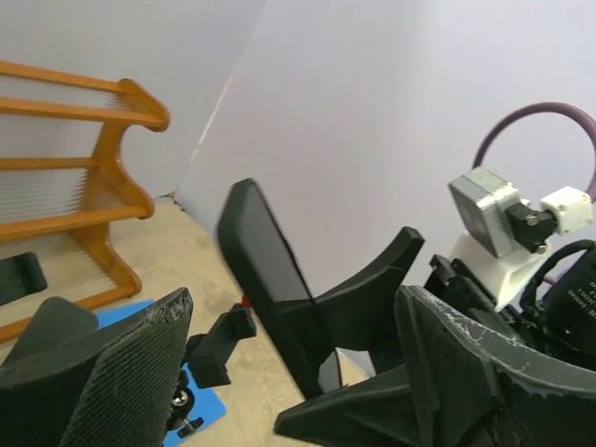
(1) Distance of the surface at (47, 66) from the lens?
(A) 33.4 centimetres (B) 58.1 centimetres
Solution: B
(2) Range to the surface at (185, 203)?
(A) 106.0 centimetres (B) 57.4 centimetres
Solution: A
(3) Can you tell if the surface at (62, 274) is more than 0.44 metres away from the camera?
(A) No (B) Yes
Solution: B
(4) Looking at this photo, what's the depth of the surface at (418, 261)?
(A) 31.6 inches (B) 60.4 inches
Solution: A
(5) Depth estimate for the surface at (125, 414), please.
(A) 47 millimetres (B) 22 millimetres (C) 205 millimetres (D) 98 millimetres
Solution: D
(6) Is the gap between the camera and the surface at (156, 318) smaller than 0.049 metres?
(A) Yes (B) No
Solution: B
